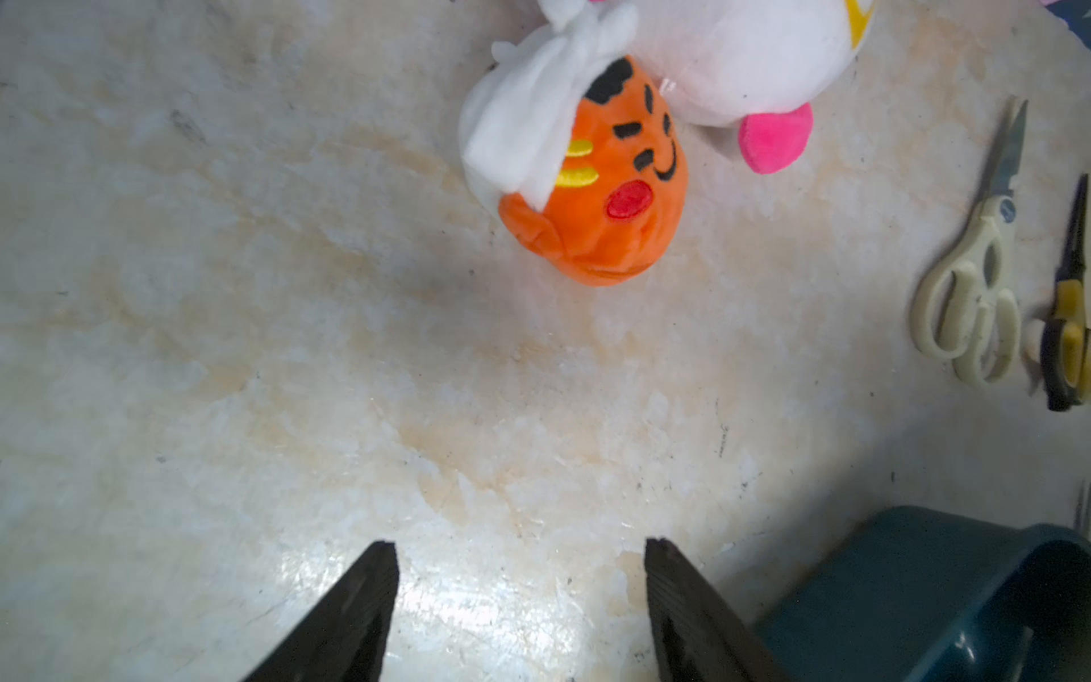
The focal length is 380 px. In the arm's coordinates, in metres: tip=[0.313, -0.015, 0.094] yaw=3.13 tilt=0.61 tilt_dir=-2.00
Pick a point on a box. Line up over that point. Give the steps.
Box: pixel (945, 590)
Where the gripper would land: (480, 477)
Error right in the image ≈ 0.195 m
Error up in the image ≈ -0.045 m
Image right, in the arm's axes = (cos(yaw), sin(yaw)) = (cos(3.13), sin(3.13)) = (-1.000, 0.012)
Image up, in the arm's axes = (-sin(yaw), cos(yaw)) = (-0.012, -1.000)
Move = error right * image right + error up * image up = 0.195 * (-1.000, 0.012) + (-0.045) * (-0.012, -1.000) = (-0.194, 0.047) m
New position = tip + move = (0.313, -0.015) + (-0.194, 0.047) = (0.119, 0.032) m
Length of the move = sqrt((-0.194)^2 + 0.047^2) = 0.200 m
Lined up before moving (within 0.02 m)? 0.200 >= 0.02, so no
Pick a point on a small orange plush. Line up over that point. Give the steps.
Small orange plush: pixel (595, 195)
Where the gripper would land: (480, 477)
Error right in the image ≈ 0.030 m
Error up in the image ≈ 0.100 m
Image right, in the arm's axes = (cos(yaw), sin(yaw)) = (cos(3.13), sin(3.13)) = (-1.000, 0.012)
Image up, in the arm's axes = (-sin(yaw), cos(yaw)) = (-0.012, -1.000)
Move = error right * image right + error up * image up = 0.030 * (-1.000, 0.012) + 0.100 * (-0.012, -1.000) = (-0.031, -0.100) m
New position = tip + move = (0.313, -0.015) + (-0.031, -0.100) = (0.282, -0.115) m
Length of the move = sqrt((-0.031)^2 + (-0.100)^2) = 0.105 m
Lined up before moving (within 0.02 m)? 0.105 >= 0.02, so no
